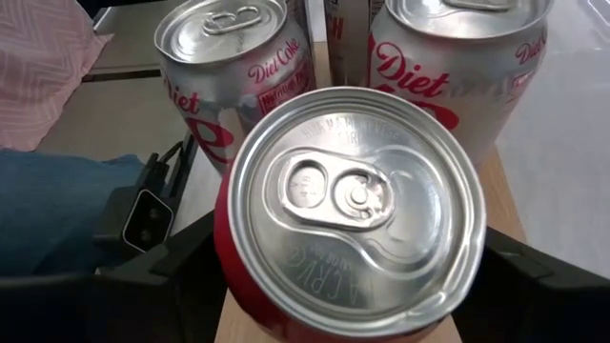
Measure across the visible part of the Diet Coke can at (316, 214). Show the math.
True size ≈ 6.2 cm
Edges: (215, 214), (484, 214)
Size in the image = 484 - 215 = 269 px
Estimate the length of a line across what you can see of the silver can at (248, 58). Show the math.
True size ≈ 5.9 cm
Edges: (175, 104), (298, 27)
Size in the image = √((298 - 175)² + (104 - 27)²) = 145 px
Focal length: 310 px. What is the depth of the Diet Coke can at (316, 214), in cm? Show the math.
Distance = focal length × true size / size in the image = 310 × 6.2 / 269 = 7.1 cm
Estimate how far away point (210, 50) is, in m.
0.114
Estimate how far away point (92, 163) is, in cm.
49.6
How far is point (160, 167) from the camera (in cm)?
27.0
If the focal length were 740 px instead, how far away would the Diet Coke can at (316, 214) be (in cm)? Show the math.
Distance = focal length × true size / size in the image = 740 × 6.2 / 269 = 17.1 cm
